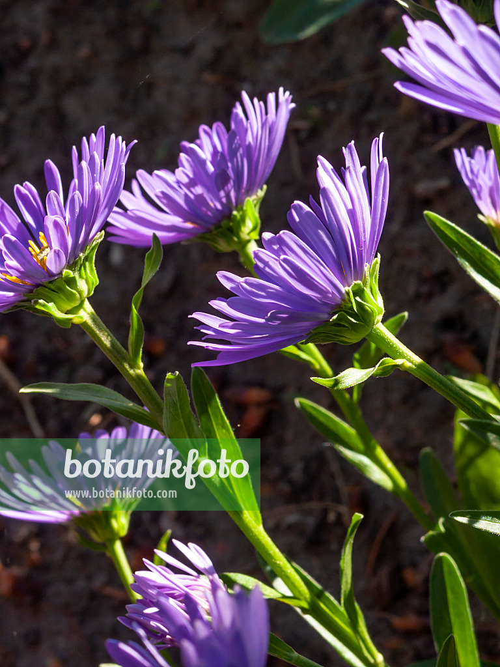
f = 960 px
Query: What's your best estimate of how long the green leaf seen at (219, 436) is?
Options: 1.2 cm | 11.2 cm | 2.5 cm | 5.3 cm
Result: 2.5 cm
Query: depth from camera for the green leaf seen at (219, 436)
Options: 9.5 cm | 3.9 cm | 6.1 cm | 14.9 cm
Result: 14.9 cm
